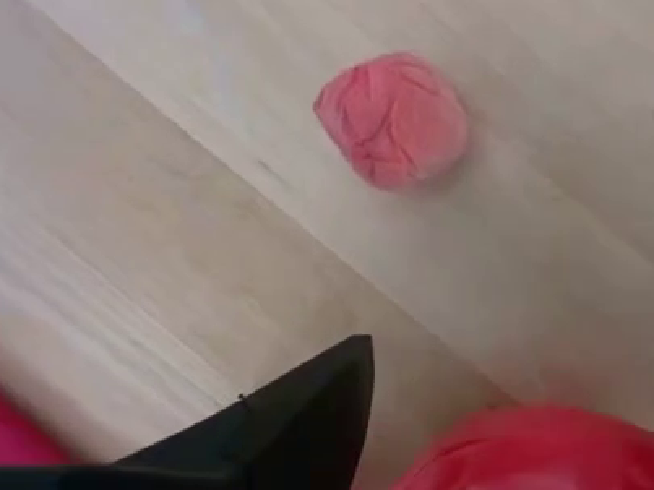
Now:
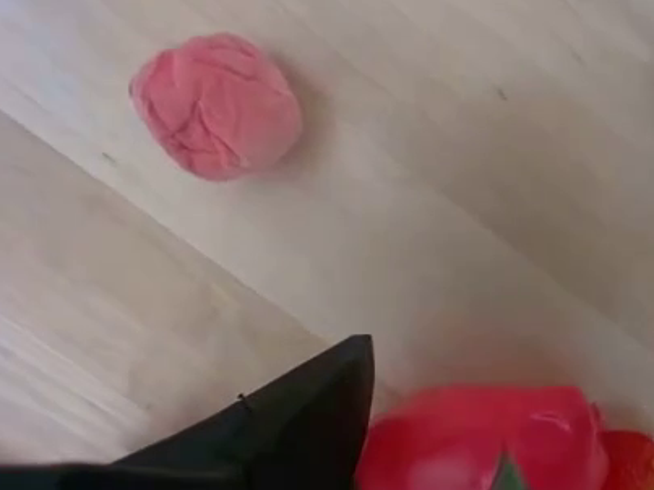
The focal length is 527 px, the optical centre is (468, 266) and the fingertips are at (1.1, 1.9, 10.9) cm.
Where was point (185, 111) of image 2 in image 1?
[377, 121]
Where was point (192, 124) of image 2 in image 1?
[380, 134]
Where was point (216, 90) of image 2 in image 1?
[407, 102]
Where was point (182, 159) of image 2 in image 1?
[364, 168]
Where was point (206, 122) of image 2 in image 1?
[394, 133]
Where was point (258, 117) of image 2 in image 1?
[438, 131]
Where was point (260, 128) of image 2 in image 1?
[438, 142]
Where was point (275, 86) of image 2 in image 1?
[452, 103]
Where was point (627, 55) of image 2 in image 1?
out of view
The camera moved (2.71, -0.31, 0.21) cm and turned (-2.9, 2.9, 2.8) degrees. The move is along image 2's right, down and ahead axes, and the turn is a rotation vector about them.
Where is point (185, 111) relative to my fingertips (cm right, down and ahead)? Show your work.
Same point in image 1: (377, 121)
Lens distortion: small
Without the rotation = (377, 121) rotated by (2.9, -2.9, -2.8) degrees = (340, 96)
Disparity in x = 340 - 185 = 155 px
Pixels from centre = 340 - 468 = -128 px
Depth = (focal length * move right - pixels from centre * move ahead) / disparity = (527 * 2.71 - (-128) * 0.21) / 155 = (1428.17 - (-26.88)) / 155 = 1455.05 / 155 = 9.4 cm
Right of the camera = (x - centre x) * depth / focal length = (185 - 468) * 9.4 / 527 = -5.0 cm
Down from the camera = (y - centre y) * depth / focal length = (111 - 266) * 9.4 / 527 = -2.8 cm
From the fingertips = (right, down, depth) - fingertips = (-5.0, -2.8, 9.4) - (1.1, 1.9, 10.9) = (-6.1, -4.7, -1.5) cm
Between the fingers? no
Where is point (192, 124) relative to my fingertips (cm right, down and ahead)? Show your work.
Same point in image 1: (380, 134)
Lens distortion: small
Without the rotation = (380, 134) rotated by (2.9, -2.9, -2.8) degrees = (344, 109)
Disparity in x = 344 - 192 = 152 px
Pixels from centre = 344 - 468 = -124 px
Depth = (focal length * move right - pixels from centre * move ahead) / disparity = (527 * 2.71 - (-124) * 0.21) / 152 = (1428.17 - (-26.04)) / 152 = 1454.21 / 152 = 9.6 cm
Right of the camera = (x - centre x) * depth / focal length = (192 - 468) * 9.6 / 527 = -5.0 cm
Down from the camera = (y - centre y) * depth / focal length = (124 - 266) * 9.6 / 527 = -2.6 cm
From the fingertips = (right, down, depth) - fingertips = (-5.0, -2.6, 9.6) - (1.1, 1.9, 10.9) = (-6.1, -4.5, -1.3) cm
Between the fingers? no
